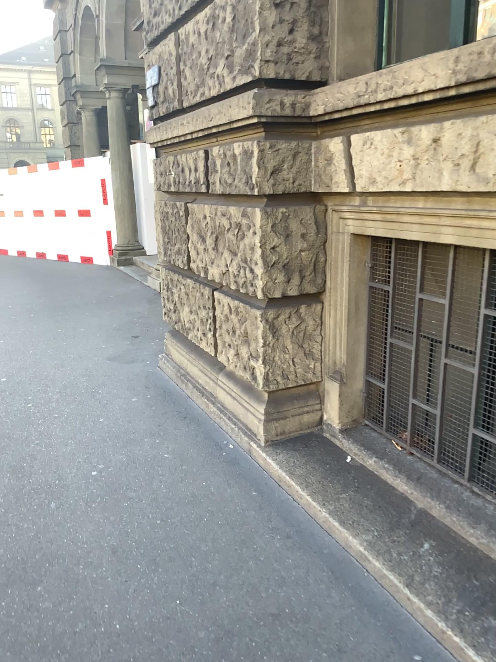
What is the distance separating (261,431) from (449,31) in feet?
8.00

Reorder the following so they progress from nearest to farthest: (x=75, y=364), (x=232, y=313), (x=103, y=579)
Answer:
1. (x=103, y=579)
2. (x=232, y=313)
3. (x=75, y=364)

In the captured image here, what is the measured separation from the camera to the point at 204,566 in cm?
216

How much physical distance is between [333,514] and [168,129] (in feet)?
8.88

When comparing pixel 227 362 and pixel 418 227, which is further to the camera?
pixel 227 362

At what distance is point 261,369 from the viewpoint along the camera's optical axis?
9.41 ft

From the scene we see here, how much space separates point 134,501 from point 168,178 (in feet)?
7.15

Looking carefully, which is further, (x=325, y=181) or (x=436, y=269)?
(x=325, y=181)

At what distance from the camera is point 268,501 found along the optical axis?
8.38 feet

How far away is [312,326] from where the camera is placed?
288 cm

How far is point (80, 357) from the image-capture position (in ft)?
15.9

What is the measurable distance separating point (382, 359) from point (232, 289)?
90cm

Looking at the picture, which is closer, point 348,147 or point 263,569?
point 263,569

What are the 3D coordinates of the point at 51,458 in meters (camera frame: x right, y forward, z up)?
(-1.11, 3.10, -0.76)

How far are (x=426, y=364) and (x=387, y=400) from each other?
43 cm

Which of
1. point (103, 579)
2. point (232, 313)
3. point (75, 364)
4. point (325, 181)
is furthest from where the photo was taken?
point (75, 364)

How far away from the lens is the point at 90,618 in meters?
1.93

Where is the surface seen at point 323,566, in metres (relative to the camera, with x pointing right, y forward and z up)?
(0.29, 2.11, -0.93)

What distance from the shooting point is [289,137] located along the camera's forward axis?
106 inches

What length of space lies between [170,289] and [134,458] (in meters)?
1.46

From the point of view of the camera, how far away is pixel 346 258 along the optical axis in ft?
8.90

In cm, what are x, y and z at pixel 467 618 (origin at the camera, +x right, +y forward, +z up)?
(70, 174, -94)

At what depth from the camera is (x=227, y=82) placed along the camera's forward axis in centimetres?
279
